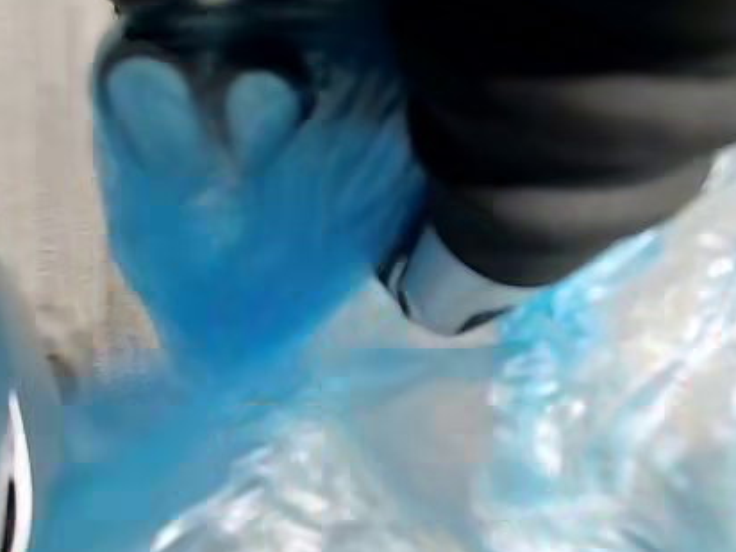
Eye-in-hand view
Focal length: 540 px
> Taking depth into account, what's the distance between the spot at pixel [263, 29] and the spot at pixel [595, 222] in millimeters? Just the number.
49
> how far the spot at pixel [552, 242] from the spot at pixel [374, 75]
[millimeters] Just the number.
33
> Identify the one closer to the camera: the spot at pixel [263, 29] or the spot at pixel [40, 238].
spot at pixel [263, 29]
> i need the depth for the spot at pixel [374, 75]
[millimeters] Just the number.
74
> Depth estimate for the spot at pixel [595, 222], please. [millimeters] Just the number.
61
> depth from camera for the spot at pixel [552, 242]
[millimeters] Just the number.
65
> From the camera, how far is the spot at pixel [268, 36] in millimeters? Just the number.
73
